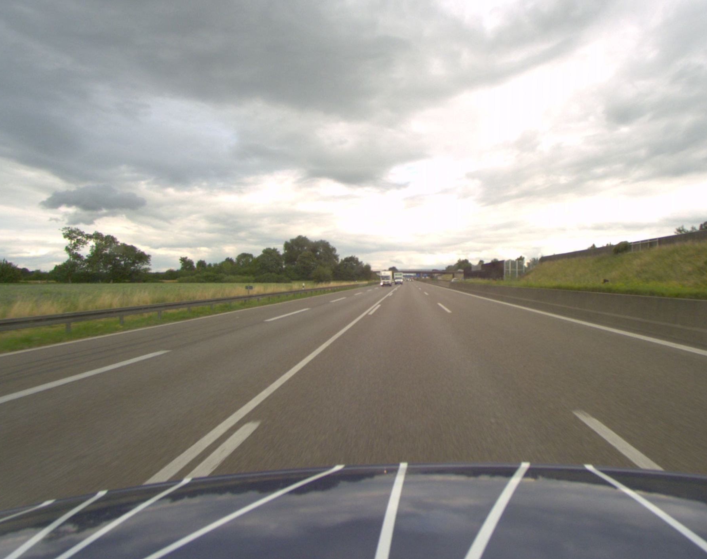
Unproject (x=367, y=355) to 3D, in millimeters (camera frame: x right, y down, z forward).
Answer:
(370, 1663, 7901)

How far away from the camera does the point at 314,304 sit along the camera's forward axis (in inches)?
972

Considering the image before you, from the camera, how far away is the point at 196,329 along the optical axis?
13.8m

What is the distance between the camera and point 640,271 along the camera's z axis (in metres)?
44.5

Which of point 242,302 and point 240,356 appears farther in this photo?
point 242,302

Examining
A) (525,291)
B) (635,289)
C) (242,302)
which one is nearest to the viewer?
(635,289)

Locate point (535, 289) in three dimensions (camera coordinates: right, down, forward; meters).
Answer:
(9.02, 0.52, 16.68)

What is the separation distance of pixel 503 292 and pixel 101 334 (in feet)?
66.8

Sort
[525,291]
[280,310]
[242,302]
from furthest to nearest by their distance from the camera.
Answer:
[242,302], [280,310], [525,291]

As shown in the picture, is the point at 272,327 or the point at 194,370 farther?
the point at 272,327

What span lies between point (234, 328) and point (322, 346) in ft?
18.4

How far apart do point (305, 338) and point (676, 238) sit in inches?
2332

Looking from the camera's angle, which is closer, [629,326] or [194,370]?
[194,370]

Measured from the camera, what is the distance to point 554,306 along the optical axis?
14.2 meters

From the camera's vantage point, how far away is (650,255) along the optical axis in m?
47.4

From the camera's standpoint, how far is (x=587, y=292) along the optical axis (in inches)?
470

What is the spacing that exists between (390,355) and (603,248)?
7487 centimetres

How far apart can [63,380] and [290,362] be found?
12.7ft

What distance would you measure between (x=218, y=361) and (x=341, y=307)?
1372 centimetres

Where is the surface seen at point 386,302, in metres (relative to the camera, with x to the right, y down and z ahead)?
(2.40, 1.58, 24.42)

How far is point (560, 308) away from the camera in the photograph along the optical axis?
13467 millimetres

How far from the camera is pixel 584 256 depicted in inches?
2785

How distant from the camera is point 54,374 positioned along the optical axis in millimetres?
7749
